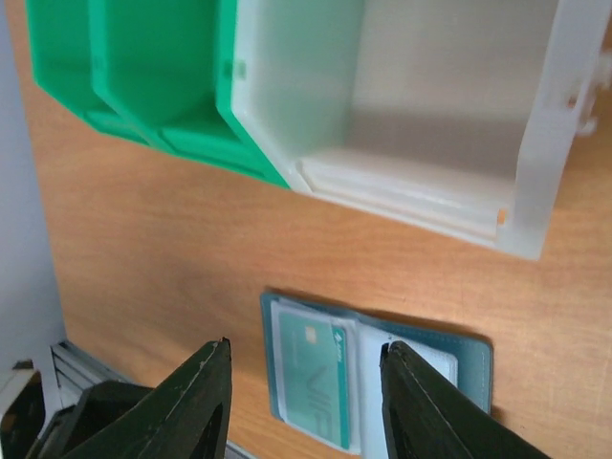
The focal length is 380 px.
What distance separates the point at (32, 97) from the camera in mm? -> approx. 521 mm
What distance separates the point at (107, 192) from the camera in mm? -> approx. 422 mm
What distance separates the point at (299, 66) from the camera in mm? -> approx. 169 mm
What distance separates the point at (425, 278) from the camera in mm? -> approx. 202 mm
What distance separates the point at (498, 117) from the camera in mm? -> approx. 166 mm
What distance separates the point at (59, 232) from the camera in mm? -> approx. 543 mm
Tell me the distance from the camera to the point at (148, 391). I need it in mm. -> approx. 271 mm
